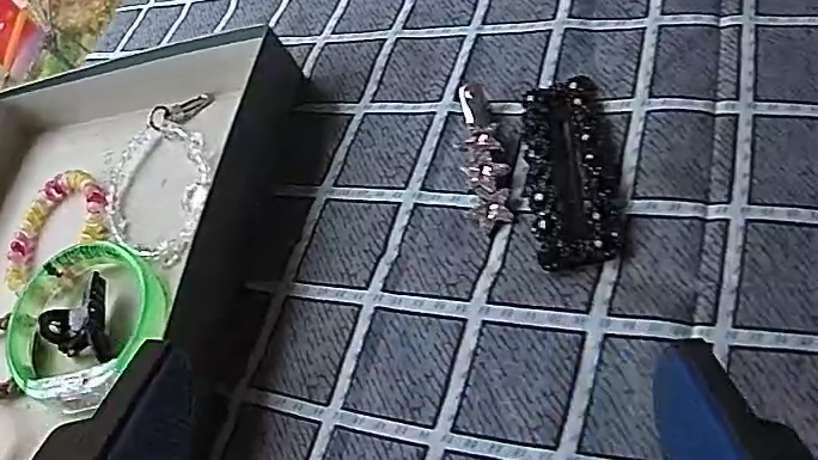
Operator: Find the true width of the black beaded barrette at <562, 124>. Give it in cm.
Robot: 3.0
